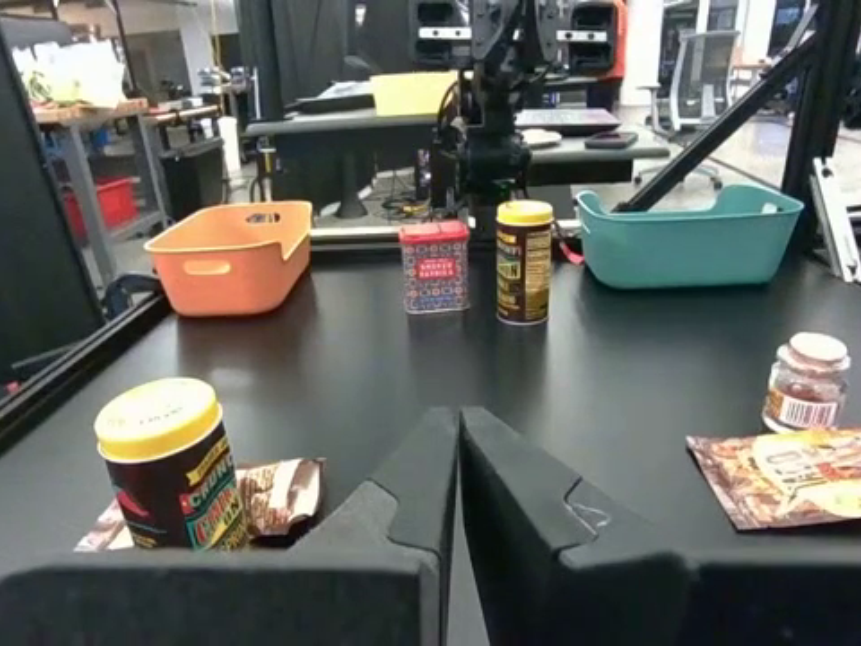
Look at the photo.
Prompt: The small jar @ (806, 377) is fixed in place. Closer to the camera or farther from it: which way does the orange bin @ (232, 253) have to go to reach it?
Response: closer

Prompt: If the robot picked up the teal bin @ (711, 248) and carried it to the small jar @ (806, 377), would that object end up farther from the camera or closer to it than where it started?
Response: closer

Prompt: Tell me whether the small jar @ (806, 377) has to head closer to the camera or farther from the camera to reach the yellow-lidded jar @ (160, 433).
Response: closer

Prompt: Where the brown packet @ (815, 476) currently is, that's where the orange bin @ (232, 253) should go; what's the move in the camera's left/right, up/down and forward/back directions? Report lengths in mm.
Response: 395mm right, 155mm down, 251mm back

Prompt: which direction does the small jar @ (806, 377) need to be dragged to reach the yellow-lidded jar @ (160, 433), right or left?
Response: left

Prompt: To land on the orange bin @ (232, 253), should the yellow-lidded jar @ (160, 433) move up or down on screen?
Response: up

Prompt: What horizontal direction, left or right, takes the teal bin @ (711, 248) to the yellow-lidded jar @ (160, 433) in this picture?
Response: left

Prompt: On screen, must the small jar @ (806, 377) move down or up to reach the brown packet?
Response: down

